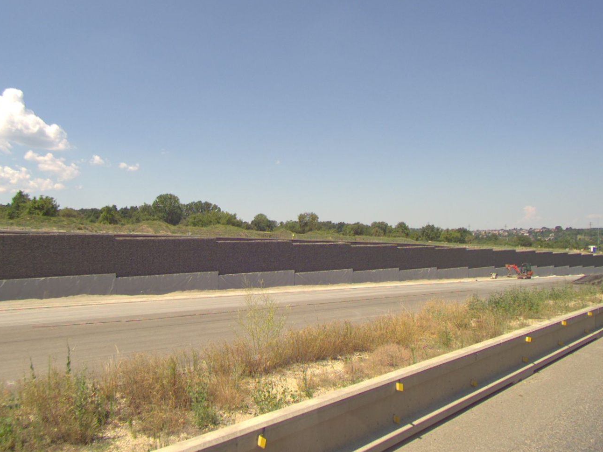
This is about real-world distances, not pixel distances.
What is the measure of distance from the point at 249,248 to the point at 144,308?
19.5 meters

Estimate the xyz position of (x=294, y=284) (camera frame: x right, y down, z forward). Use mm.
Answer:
(-759, 5436, 44814)

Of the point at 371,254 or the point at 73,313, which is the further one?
the point at 371,254

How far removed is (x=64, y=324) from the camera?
763 inches

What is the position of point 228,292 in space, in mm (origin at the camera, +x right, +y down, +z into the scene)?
(-5969, 5240, 37248)

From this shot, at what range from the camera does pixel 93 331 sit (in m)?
17.9

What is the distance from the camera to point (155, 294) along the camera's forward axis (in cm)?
3370

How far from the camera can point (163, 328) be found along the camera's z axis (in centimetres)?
1894

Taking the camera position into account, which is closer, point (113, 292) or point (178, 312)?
point (178, 312)

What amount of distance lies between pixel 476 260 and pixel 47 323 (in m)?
72.6

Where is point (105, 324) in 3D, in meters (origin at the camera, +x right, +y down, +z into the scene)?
(-8.77, 4.24, 19.78)

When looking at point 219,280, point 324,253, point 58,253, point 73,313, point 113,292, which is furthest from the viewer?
point 324,253

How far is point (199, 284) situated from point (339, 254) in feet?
64.7

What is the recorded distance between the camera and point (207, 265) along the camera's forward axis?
41427 mm

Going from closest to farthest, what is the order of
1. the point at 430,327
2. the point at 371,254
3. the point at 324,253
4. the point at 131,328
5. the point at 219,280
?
the point at 430,327 < the point at 131,328 < the point at 219,280 < the point at 324,253 < the point at 371,254

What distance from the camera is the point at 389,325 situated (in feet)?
37.5

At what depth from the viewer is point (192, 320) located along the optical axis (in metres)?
21.6

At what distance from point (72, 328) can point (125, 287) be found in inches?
683

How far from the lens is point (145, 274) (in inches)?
1453

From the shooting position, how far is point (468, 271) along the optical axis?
254 ft

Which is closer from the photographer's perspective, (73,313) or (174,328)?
(174,328)

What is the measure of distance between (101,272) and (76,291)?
2.38 m

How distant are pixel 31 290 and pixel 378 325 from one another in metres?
27.5
